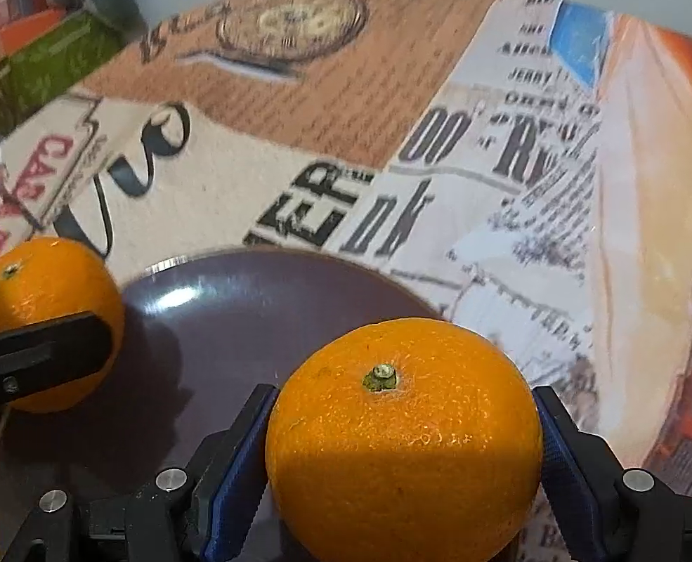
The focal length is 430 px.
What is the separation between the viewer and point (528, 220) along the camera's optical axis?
0.190 m

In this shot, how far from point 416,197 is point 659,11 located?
1065 mm

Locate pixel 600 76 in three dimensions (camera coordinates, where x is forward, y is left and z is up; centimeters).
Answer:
(23.8, -17.0, 14.3)

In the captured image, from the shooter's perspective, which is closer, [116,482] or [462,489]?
[462,489]

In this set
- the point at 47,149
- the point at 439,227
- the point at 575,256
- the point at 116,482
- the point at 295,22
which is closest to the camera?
the point at 116,482

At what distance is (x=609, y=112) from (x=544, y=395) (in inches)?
8.37

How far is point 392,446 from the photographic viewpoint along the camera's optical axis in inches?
2.96

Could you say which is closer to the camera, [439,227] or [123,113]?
[439,227]

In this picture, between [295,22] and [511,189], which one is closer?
[511,189]

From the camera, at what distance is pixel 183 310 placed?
0.173 m

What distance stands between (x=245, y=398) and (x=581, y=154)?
208mm

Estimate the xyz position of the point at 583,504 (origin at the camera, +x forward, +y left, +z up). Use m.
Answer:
(0.063, -0.042, -0.041)

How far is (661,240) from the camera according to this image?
0.548 ft

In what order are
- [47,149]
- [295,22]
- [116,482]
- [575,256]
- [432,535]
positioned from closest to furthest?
[432,535] < [116,482] < [575,256] < [47,149] < [295,22]

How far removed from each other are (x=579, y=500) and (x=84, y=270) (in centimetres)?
14.6

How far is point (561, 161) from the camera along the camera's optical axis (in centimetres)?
20.9

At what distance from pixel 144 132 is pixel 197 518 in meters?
0.264

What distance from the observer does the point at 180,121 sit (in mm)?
263

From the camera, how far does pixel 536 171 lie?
0.686 feet

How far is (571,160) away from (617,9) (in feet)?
3.169

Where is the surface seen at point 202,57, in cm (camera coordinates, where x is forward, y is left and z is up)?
(30.3, 11.9, 17.7)

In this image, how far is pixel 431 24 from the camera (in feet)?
1.037

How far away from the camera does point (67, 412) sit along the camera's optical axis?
147mm
